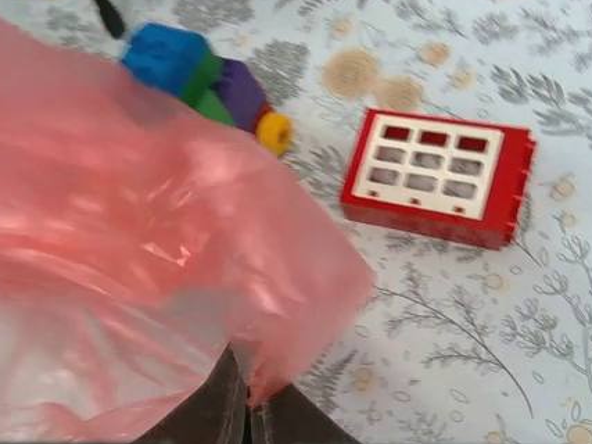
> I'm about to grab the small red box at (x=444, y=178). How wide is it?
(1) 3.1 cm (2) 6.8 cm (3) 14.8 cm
2
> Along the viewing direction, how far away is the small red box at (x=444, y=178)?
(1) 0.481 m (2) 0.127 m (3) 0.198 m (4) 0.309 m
4
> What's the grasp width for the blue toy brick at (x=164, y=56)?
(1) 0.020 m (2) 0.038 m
2
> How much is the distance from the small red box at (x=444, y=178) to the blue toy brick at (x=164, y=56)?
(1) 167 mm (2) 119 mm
1
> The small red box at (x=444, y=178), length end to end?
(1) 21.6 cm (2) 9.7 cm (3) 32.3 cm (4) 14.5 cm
2
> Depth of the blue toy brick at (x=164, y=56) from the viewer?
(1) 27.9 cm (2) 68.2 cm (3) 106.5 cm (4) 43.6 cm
1
